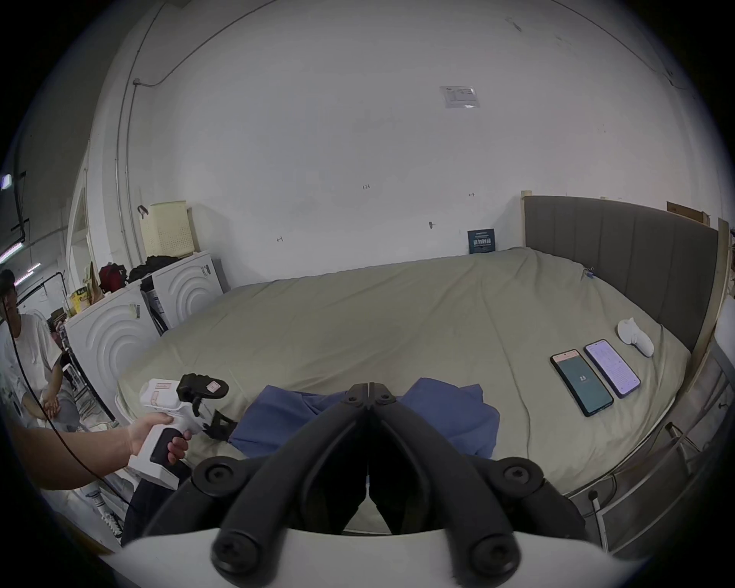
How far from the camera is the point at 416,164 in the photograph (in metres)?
1.082

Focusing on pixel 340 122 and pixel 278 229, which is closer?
pixel 340 122

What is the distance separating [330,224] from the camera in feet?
4.236

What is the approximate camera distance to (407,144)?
40.99 inches

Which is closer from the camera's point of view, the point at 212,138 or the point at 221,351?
the point at 221,351

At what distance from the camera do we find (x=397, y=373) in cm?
41.8

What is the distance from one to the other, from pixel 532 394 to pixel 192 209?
228.6 centimetres

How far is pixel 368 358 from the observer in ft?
1.565

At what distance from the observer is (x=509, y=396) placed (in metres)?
0.297

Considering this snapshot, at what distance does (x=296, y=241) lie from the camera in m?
1.368

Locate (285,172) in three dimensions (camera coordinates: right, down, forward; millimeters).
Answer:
(-532, -782, 1195)

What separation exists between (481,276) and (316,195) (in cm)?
103.8

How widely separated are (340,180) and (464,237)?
2.699 feet

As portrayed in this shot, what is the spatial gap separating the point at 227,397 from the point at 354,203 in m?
1.160

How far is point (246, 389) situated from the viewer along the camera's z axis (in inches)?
16.87

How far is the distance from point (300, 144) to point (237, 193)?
1.927 ft

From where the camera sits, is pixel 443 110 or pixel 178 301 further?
pixel 178 301

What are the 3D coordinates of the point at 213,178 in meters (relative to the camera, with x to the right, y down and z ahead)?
(-1.196, -0.896, 1.255)

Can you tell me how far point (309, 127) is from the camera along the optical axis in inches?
41.69

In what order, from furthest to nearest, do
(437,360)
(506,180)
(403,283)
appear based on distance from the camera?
1. (506,180)
2. (403,283)
3. (437,360)

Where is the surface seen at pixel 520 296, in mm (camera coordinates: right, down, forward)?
(469, 8, 561)

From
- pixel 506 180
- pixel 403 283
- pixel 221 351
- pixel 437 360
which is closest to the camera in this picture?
pixel 437 360

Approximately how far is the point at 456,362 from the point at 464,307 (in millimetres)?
231
